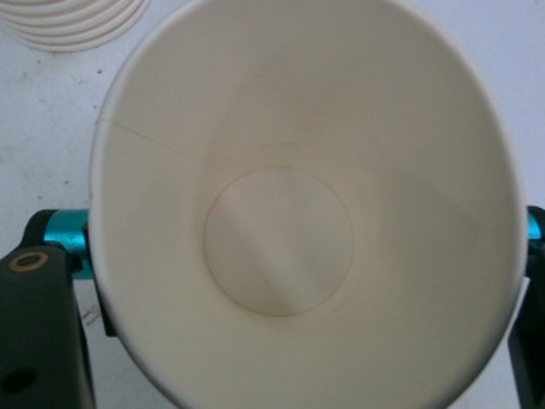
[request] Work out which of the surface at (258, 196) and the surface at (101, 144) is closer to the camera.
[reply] the surface at (101, 144)
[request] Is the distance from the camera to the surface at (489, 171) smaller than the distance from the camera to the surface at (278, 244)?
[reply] yep
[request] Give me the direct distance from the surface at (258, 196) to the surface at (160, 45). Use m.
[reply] 0.056 meters
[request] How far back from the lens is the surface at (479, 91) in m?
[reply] 0.078 meters
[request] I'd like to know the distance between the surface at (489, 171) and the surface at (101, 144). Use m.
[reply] 0.079 meters
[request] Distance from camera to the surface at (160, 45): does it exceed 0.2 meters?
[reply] nope
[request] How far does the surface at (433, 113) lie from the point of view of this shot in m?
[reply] 0.084 meters
